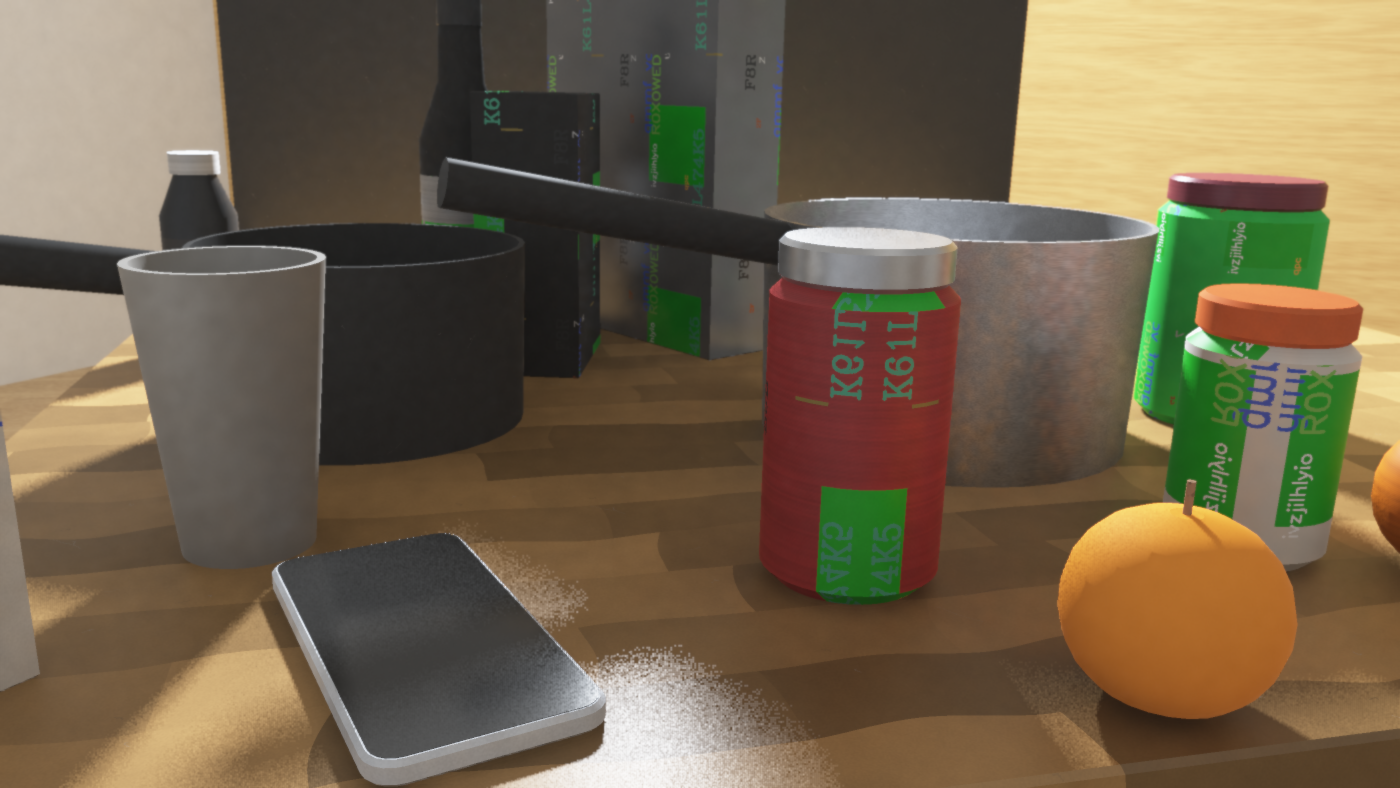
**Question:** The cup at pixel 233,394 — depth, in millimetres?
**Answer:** About 391 mm

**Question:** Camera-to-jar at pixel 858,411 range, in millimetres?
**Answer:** About 372 mm

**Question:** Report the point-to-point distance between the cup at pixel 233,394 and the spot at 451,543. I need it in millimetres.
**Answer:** About 95 mm

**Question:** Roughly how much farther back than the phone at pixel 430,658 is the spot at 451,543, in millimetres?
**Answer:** About 84 mm

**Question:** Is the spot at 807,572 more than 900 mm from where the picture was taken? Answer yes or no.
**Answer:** No

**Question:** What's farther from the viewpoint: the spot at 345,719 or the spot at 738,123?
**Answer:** The spot at 738,123

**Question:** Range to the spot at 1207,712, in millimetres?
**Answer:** About 312 mm

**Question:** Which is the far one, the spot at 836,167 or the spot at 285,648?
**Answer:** The spot at 836,167

